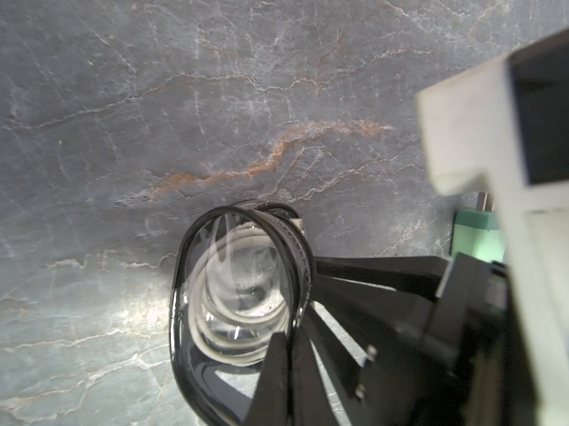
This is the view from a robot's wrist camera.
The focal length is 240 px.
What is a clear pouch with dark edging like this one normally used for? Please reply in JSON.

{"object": "clear pouch", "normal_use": "storing and carrying small items while keeping them visible"}

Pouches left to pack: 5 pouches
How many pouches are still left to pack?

There are 5 pouches left to pack.

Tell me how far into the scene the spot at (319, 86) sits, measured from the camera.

About 16.1 cm from the camera.

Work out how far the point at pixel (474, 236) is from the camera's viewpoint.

It's about 21.5 cm away.

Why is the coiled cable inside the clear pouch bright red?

The coiled cable in the clear pouch is actually white, not red.

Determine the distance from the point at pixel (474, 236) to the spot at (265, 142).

Roughly 20.2 cm in a straight line.

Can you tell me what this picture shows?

A black gripper is at a clear, dark-edged pouch holding a coiled white cable, on a grey marbled surface with rusty and pale veins.

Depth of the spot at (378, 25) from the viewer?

Close to 17.2 cm.

